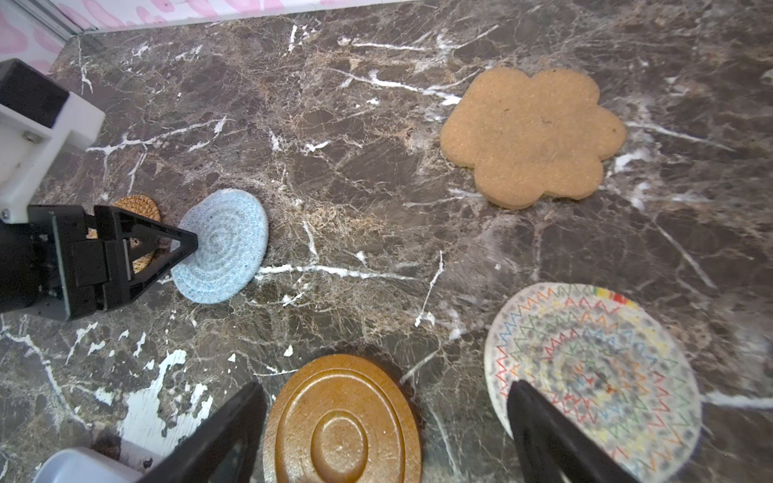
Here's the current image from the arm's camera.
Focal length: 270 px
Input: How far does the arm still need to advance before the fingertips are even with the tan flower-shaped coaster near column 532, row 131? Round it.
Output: Approximately 0.16 metres.
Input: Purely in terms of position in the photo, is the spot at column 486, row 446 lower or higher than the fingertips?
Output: Lower.
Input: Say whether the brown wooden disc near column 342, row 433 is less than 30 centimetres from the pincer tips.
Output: Yes.
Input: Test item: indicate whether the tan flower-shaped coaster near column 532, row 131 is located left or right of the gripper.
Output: Right.
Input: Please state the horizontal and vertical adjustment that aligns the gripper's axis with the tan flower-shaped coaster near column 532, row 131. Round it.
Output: 0.12 metres to the right / 0.06 metres up.
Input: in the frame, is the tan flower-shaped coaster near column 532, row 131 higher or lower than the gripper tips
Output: Higher.
